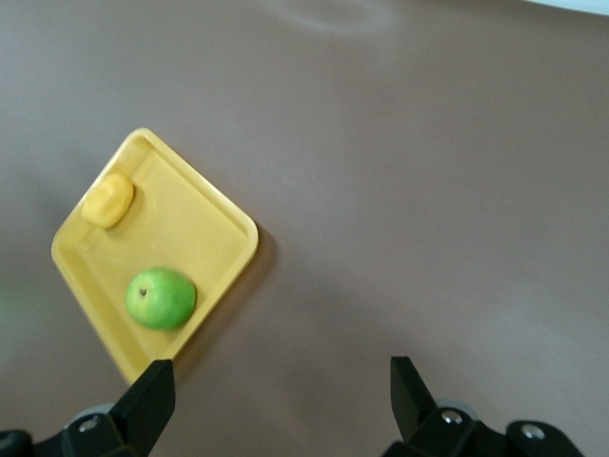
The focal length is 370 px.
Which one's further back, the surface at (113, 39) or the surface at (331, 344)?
The farther one is the surface at (113, 39).
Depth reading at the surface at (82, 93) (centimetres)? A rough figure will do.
That's 75cm.
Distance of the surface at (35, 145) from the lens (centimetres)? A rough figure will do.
77cm or so.
